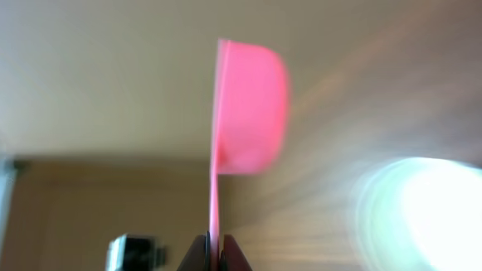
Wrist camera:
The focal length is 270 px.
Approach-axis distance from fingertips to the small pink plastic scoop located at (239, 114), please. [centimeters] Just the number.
3.6
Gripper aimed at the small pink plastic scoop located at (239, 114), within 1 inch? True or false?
false
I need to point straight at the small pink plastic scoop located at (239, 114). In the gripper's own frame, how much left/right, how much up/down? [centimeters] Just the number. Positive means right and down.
(1.0, -3.7)
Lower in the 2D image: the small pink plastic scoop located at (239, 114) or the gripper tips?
the gripper tips
